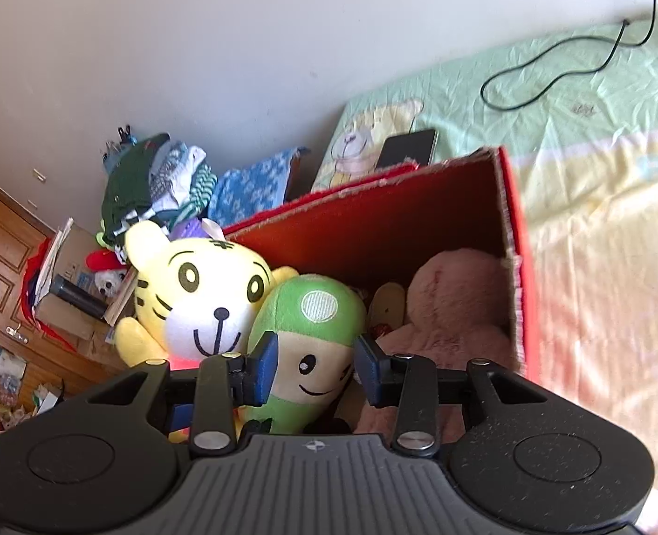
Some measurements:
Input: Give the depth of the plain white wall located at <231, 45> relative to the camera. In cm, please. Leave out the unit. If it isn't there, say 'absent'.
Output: 52.4
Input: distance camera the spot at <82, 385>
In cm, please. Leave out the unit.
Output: 190.7
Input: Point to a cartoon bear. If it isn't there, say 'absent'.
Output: <354, 144>
